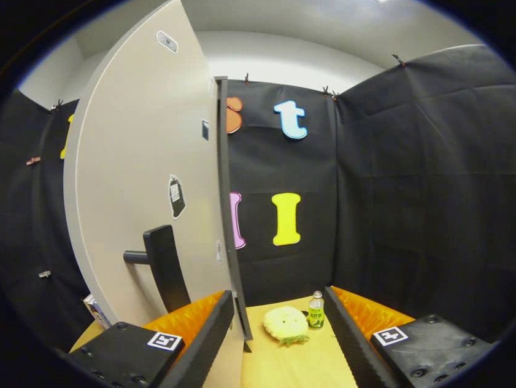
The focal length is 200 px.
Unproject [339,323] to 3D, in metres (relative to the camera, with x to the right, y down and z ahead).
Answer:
(0.047, 0.087, 0.088)

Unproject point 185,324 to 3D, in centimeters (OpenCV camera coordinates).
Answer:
(-4.3, 8.3, 8.5)

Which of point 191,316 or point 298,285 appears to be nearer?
point 191,316

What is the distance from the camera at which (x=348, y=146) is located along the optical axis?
3.173ft

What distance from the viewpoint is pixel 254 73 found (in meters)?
0.988

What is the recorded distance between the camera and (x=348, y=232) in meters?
0.964

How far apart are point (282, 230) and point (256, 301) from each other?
47.5 cm

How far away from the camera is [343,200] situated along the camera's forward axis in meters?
0.999

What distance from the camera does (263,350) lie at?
18.23 inches

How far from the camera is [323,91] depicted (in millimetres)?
1033

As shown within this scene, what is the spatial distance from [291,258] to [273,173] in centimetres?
50.2

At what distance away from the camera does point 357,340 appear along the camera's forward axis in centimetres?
6.0

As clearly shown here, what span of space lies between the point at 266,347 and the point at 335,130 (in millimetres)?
1222

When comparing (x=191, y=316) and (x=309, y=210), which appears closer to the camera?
(x=191, y=316)

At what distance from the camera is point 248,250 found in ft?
3.071
